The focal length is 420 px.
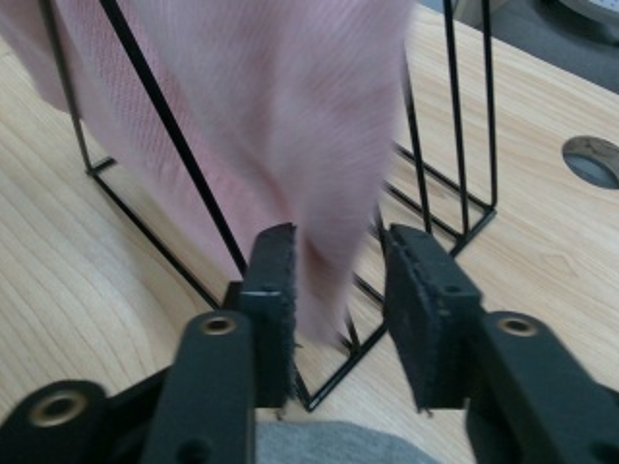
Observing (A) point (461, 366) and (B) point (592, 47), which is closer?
(A) point (461, 366)

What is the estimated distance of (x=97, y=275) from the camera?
21.8 cm

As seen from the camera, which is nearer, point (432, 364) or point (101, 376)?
point (432, 364)

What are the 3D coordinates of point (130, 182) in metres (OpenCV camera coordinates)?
(-0.108, -0.030, 0.253)

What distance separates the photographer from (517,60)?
1.142 ft

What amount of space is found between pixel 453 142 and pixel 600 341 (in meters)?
0.148

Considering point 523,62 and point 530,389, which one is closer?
point 530,389

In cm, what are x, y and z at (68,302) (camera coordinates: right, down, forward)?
(-12.1, 3.5, 20.8)

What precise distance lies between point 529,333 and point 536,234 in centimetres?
20.5

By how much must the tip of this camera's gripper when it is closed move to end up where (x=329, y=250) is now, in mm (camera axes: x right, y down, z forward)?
(-1, -1, 18)

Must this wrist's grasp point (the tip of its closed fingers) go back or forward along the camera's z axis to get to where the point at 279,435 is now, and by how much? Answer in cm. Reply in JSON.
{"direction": "forward", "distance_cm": 6.2}

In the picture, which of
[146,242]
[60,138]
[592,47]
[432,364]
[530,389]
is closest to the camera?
[530,389]

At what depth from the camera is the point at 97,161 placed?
0.260 m

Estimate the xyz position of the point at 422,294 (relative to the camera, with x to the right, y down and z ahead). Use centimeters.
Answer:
(2.1, 1.2, 7.9)

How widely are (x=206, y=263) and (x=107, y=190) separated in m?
0.080

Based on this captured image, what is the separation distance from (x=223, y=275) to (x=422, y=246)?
0.147 m

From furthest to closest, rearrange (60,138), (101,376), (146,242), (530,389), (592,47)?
(592,47), (60,138), (146,242), (101,376), (530,389)

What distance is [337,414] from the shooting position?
0.610ft

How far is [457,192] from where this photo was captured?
26.2 cm

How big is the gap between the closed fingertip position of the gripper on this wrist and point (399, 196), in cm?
15.7

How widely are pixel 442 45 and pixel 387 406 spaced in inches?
11.78

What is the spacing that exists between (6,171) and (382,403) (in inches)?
10.01

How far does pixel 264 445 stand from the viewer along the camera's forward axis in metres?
0.172

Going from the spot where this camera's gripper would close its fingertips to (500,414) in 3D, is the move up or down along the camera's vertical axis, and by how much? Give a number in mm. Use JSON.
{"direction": "down", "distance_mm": 21}

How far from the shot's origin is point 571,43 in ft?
4.710

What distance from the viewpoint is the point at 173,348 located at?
198 millimetres

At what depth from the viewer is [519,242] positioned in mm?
244
